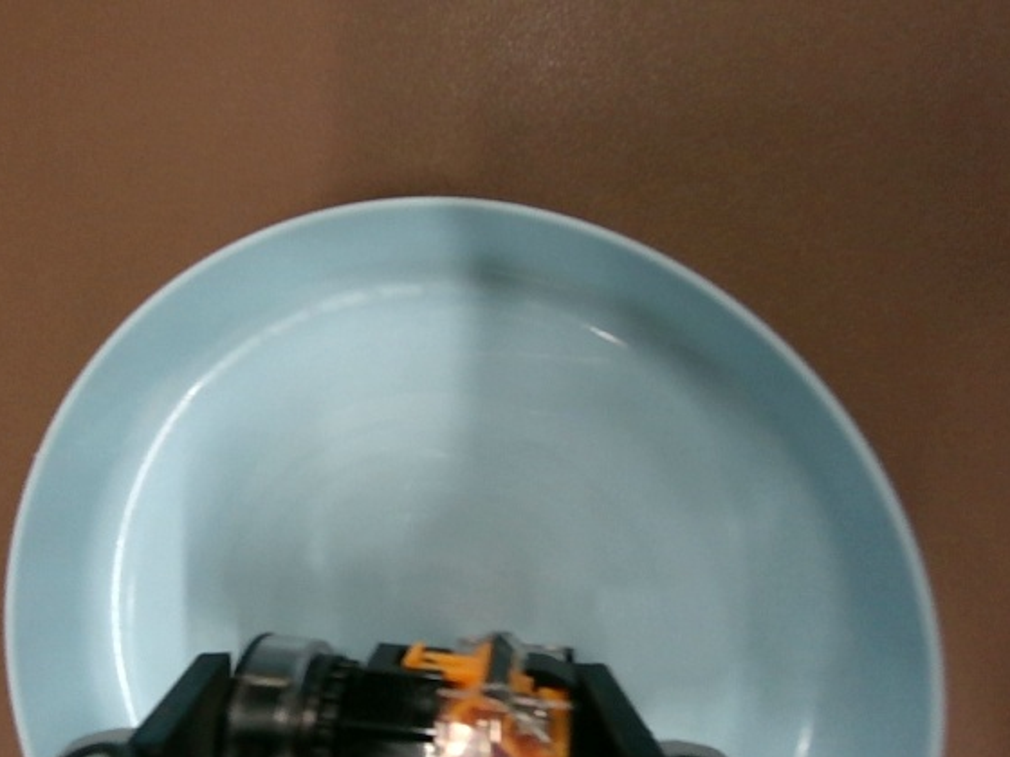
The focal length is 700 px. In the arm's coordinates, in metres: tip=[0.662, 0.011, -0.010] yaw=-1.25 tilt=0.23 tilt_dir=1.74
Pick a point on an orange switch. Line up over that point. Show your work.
Orange switch: pixel (403, 747)
Spot straight below the gripper: (401, 704)
Gap right in the picture: about 0.013 m
Gap up in the picture: about 0.011 m (as if seen from straight overhead; perspective puts the point's pixel below the landing spot)
Picture right, in the arm's axes = (cos(yaw), sin(yaw)) = (cos(-1.25), sin(-1.25)) = (0.315, -0.949)
Picture up, in the arm's axes = (-sin(yaw), cos(yaw)) = (0.949, 0.315)
Move = gap right * picture right + gap up * picture up = 0.013 * (0.315, -0.949) + 0.011 * (0.949, 0.315) = (0.015, -0.009) m
Target = tip + move = (0.662, 0.011) + (0.015, -0.009) = (0.677, 0.002) m
Distance to move = sqrt(0.015^2 + (-0.009)^2) = 0.017 m
Lined up before the move (within 0.02 m)? 0.017 < 0.02, so yes
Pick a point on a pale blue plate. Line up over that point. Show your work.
Pale blue plate: pixel (459, 413)
Spot straight below the gripper: (401, 704)
Gap right in the picture: about 0.017 m
Gap up in the picture: about 0.068 m
Picture right, in the arm's axes = (cos(yaw), sin(yaw)) = (cos(-1.25), sin(-1.25)) = (0.315, -0.949)
Picture up, in the arm's axes = (-sin(yaw), cos(yaw)) = (0.949, 0.315)
Move = gap right * picture right + gap up * picture up = 0.017 * (0.315, -0.949) + 0.068 * (0.949, 0.315) = (0.070, 0.005) m
Target = tip + move = (0.662, 0.011) + (0.070, 0.005) = (0.732, 0.016) m
Distance to move = sqrt(0.070^2 + 0.005^2) = 0.070 m
Lined up before the move (within 0.02 m)? 0.070 >= 0.02, so no
